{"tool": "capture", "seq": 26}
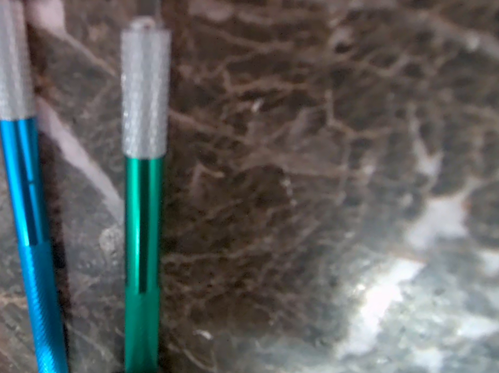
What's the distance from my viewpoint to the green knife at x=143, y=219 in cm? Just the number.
6.9
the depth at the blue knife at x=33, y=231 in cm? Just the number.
7.0
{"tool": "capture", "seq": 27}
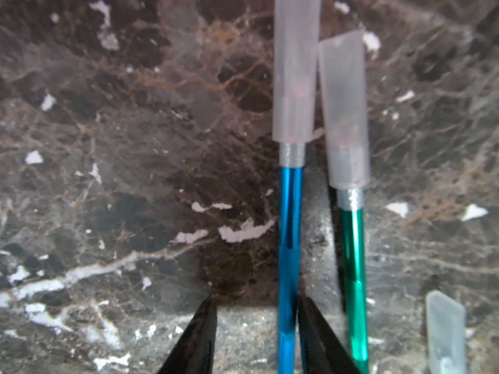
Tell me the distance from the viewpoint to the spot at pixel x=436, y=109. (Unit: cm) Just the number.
7.1
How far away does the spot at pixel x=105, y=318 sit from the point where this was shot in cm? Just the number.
10.5
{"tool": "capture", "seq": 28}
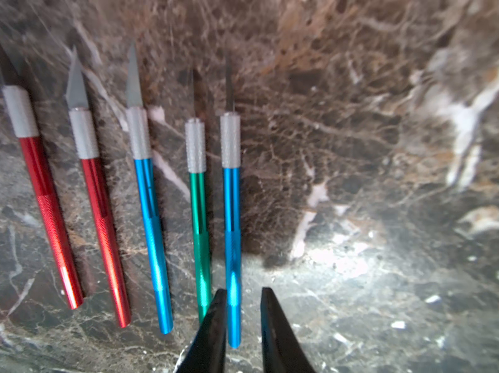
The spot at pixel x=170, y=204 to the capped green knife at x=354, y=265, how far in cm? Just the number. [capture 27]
7.1
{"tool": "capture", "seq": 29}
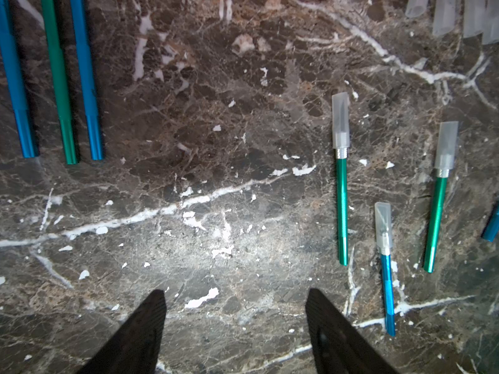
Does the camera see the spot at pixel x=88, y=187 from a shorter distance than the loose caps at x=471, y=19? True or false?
true
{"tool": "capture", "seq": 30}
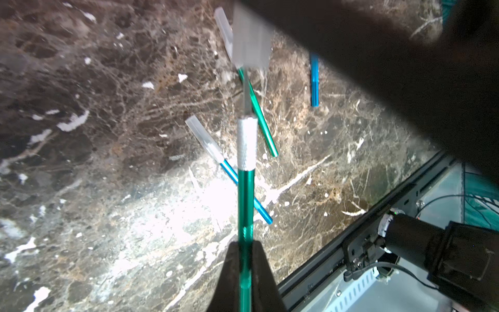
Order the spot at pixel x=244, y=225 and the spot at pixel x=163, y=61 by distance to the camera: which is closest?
spot at pixel x=244, y=225
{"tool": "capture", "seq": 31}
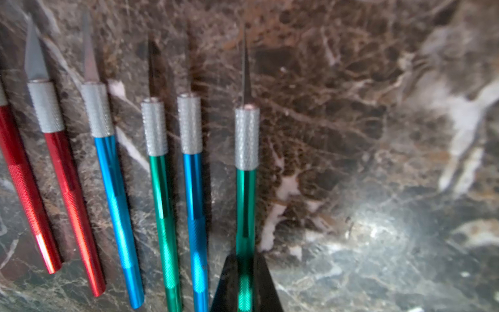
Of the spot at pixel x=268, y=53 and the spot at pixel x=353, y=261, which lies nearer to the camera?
spot at pixel x=268, y=53
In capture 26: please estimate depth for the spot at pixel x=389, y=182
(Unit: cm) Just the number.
7.3
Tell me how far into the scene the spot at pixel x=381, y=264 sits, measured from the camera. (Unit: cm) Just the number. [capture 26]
7.9
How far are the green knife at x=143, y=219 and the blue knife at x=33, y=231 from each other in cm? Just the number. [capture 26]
2.6
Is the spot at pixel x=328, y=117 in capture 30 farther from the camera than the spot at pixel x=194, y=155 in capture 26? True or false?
true
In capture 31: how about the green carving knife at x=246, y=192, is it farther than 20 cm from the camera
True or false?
false
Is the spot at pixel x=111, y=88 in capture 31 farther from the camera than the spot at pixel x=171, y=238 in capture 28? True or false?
false
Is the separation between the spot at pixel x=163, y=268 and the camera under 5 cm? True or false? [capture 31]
false
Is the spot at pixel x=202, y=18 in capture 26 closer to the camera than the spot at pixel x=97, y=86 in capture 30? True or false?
true
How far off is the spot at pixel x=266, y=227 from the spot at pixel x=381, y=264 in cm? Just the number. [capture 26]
2.2
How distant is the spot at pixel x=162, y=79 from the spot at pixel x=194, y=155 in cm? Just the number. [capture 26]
1.6
